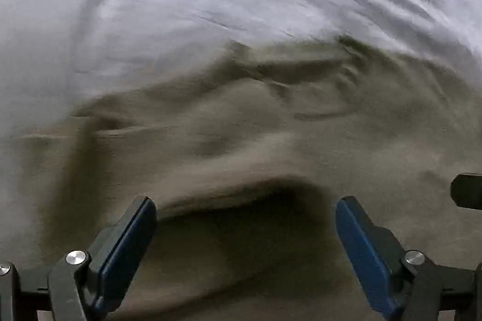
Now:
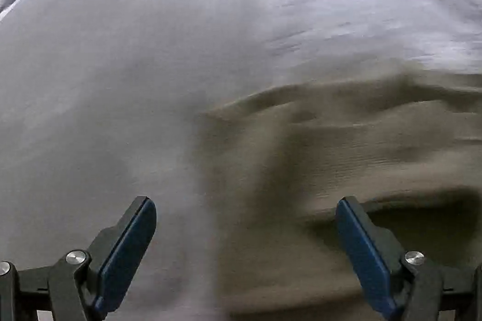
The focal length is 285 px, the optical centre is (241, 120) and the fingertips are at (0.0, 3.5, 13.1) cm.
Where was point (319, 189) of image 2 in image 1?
[117, 199]
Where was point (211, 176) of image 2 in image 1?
[33, 199]
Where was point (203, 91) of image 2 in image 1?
[30, 117]
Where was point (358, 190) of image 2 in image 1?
[156, 195]
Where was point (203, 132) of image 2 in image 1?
[27, 158]
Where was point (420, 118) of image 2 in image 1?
[237, 104]
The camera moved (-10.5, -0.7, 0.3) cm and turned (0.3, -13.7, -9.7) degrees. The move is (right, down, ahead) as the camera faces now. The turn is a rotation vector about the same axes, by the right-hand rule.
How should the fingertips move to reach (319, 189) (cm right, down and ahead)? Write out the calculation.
Match in image 1: (117, 199)
Lens distortion: too large to triangulate
Estimated depth ~ 20.2 cm
Right of the camera ~ 5.8 cm
Down from the camera ~ 5.1 cm
From the fingertips = (right, down, depth) - fingertips = (5.8, 5.1, 20.2) - (0.0, 3.5, 13.1) = (5.8, 1.6, 7.1) cm
Between the fingers? no
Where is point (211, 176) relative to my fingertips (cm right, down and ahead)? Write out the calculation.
Match in image 1: (33, 199)
Lens distortion: too large to triangulate
Estimated depth ~ 20.8 cm
Right of the camera = (x - centre x) * depth / focal length = (211 - 241) * 20.8 / 285 = -2.2 cm
Down from the camera = (y - centre y) * depth / focal length = (176 - 120) * 20.8 / 285 = 4.1 cm
From the fingertips = (right, down, depth) - fingertips = (-2.2, 4.1, 20.8) - (0.0, 3.5, 13.1) = (-2.2, 0.6, 7.7) cm
Between the fingers? no
